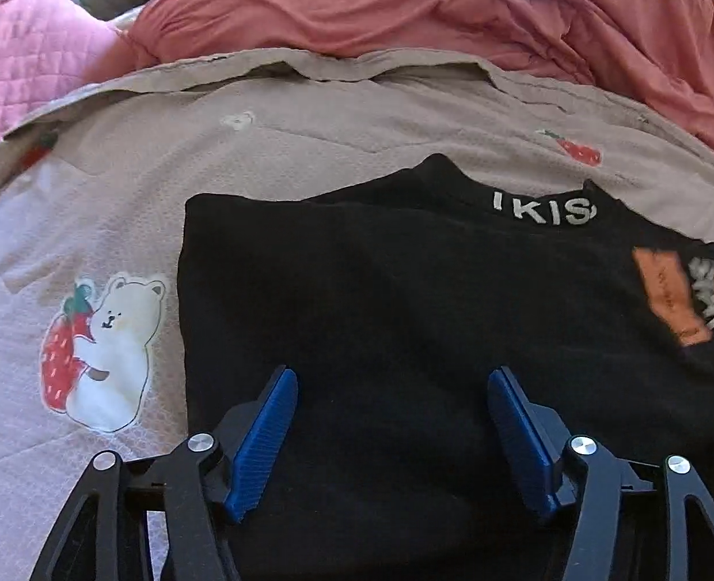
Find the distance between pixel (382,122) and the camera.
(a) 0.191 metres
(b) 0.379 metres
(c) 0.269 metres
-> (c) 0.269 metres
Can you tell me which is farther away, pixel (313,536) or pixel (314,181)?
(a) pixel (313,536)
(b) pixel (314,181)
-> (b) pixel (314,181)
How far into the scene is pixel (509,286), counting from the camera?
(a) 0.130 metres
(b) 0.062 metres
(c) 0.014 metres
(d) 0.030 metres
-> (a) 0.130 metres
